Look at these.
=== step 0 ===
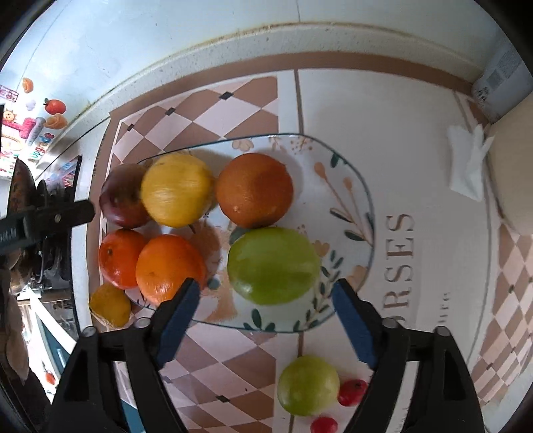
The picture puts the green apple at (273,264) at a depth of 0.120m.
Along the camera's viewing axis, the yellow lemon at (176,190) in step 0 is 0.134m out.
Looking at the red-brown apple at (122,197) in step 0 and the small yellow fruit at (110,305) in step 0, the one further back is the small yellow fruit.
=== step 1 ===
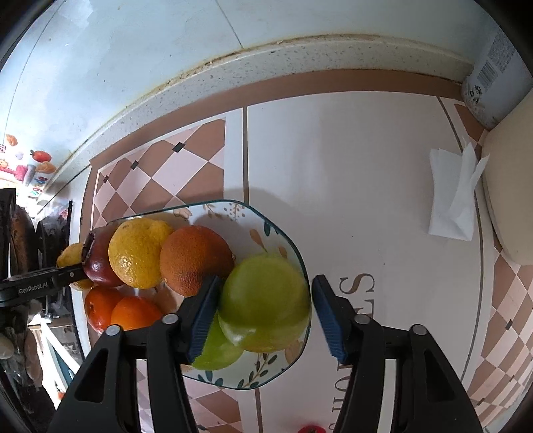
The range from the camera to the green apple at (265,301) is 0.091m.
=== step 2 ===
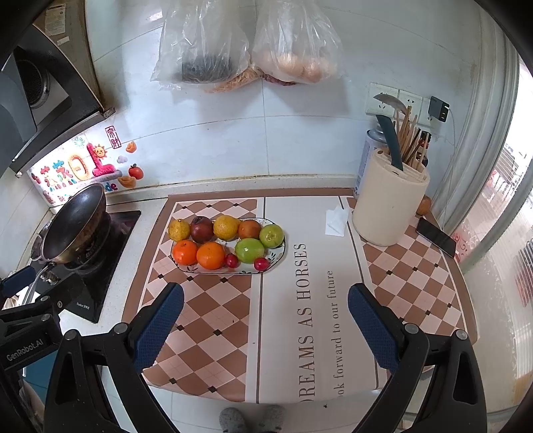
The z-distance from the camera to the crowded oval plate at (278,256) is 0.445m.
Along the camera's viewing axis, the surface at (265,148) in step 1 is 0.179m out.
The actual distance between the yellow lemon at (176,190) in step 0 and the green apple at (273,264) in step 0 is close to 0.084m.
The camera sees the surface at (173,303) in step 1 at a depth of 0.179m.
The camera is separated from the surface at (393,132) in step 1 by 0.147m.
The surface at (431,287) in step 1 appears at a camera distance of 0.123m.
